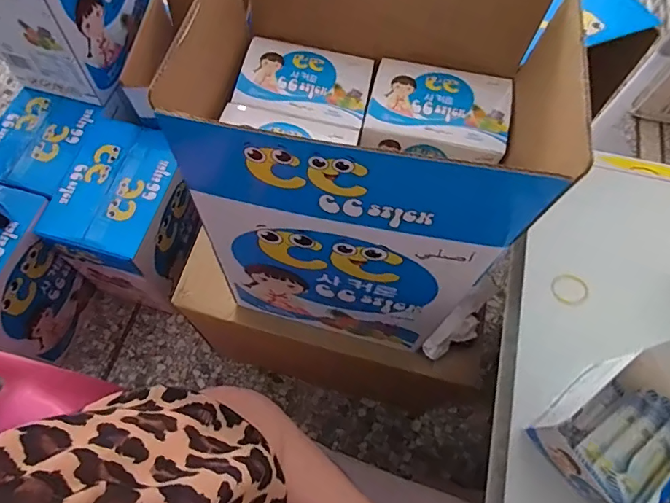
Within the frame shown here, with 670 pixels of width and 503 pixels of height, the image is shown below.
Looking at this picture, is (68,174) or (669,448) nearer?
(669,448)

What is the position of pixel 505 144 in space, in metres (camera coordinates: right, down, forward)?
(0.164, -0.106, 0.468)

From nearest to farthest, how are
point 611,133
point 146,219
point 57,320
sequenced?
point 146,219, point 57,320, point 611,133

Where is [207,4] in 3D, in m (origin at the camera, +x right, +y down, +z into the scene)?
(-0.115, -0.223, 0.391)

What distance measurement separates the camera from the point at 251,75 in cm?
47.9

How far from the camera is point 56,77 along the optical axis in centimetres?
92.0

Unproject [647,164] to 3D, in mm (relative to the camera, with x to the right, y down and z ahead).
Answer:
(385, -110, 620)

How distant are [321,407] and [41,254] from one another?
0.71 meters

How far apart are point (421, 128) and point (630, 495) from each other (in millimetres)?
366

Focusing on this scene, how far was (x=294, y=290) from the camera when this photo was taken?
60.2cm

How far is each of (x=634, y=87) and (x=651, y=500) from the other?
42.60 inches

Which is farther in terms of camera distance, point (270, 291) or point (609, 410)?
point (270, 291)

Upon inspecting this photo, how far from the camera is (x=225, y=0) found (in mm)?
431

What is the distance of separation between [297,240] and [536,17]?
1.024 ft

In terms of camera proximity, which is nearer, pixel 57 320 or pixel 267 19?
pixel 267 19

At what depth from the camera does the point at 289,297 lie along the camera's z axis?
25.17 inches

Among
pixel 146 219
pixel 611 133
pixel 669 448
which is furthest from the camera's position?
pixel 611 133

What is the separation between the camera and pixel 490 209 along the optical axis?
0.36 meters

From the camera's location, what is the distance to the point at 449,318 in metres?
0.72

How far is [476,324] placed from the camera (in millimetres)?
735

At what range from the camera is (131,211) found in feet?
2.85

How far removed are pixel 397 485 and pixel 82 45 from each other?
3.102ft

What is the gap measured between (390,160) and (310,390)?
2.850 ft
